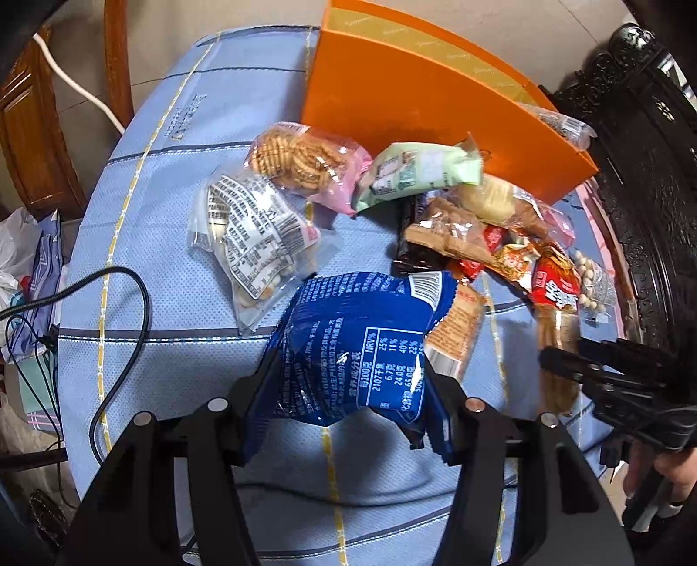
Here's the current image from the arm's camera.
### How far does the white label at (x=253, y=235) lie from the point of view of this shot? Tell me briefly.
In camera coordinates, the white label at (x=253, y=235) has a depth of 14cm.

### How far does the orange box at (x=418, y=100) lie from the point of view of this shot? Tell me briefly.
In camera coordinates, the orange box at (x=418, y=100) has a depth of 16cm.

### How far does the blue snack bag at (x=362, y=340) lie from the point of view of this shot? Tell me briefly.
In camera coordinates, the blue snack bag at (x=362, y=340) has a depth of 9cm.

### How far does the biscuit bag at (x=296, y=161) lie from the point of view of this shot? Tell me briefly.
In camera coordinates, the biscuit bag at (x=296, y=161) has a depth of 17cm.

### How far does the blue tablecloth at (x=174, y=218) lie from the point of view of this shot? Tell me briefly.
In camera coordinates, the blue tablecloth at (x=174, y=218) has a depth of 17cm.

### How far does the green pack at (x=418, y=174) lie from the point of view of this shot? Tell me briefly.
In camera coordinates, the green pack at (x=418, y=174) has a depth of 15cm.

